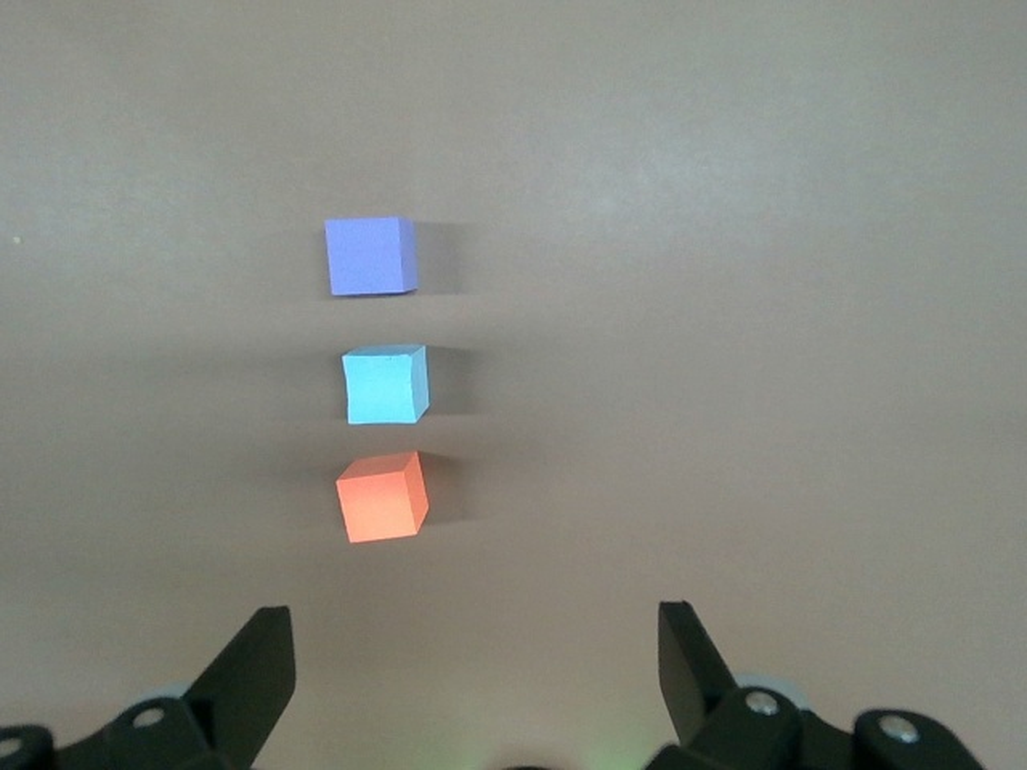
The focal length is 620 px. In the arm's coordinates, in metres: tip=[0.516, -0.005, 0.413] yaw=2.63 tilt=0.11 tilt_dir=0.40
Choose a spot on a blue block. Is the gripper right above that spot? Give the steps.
Blue block: pixel (373, 252)
Going straight down, the gripper lands at: (531, 360)
Offset right in the picture ≈ -0.122 m
Offset up in the picture ≈ 0.099 m
Picture right, in the arm's axes = (cos(yaw), sin(yaw)) = (cos(2.63), sin(2.63)) = (-0.872, 0.490)
Picture up, in the arm's axes = (-sin(yaw), cos(yaw)) = (-0.490, -0.872)
Move = offset right * picture right + offset up * picture up = -0.122 * (-0.872, 0.490) + 0.099 * (-0.490, -0.872) = (0.058, -0.146) m
Goal = tip + move = (0.516, -0.005) + (0.058, -0.146) = (0.574, -0.151) m
Distance to move = sqrt(0.058^2 + (-0.146)^2) = 0.157 m
Lined up (within 0.02 m)? 0.157 >= 0.02, so no
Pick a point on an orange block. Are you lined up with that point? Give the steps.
Orange block: pixel (382, 498)
Going straight down, the gripper lands at: (531, 360)
Offset right in the picture ≈ -0.129 m
Offset up in the picture ≈ -0.111 m
Picture right, in the arm's axes = (cos(yaw), sin(yaw)) = (cos(2.63), sin(2.63)) = (-0.872, 0.490)
Picture up, in the arm's axes = (-sin(yaw), cos(yaw)) = (-0.490, -0.872)
Move = offset right * picture right + offset up * picture up = -0.129 * (-0.872, 0.490) + (-0.111) * (-0.490, -0.872) = (0.167, 0.034) m
Goal = tip + move = (0.516, -0.005) + (0.167, 0.034) = (0.683, 0.029) m
Distance to move = sqrt(0.167^2 + 0.034^2) = 0.170 m
Lined up (within 0.02 m)? 0.170 >= 0.02, so no
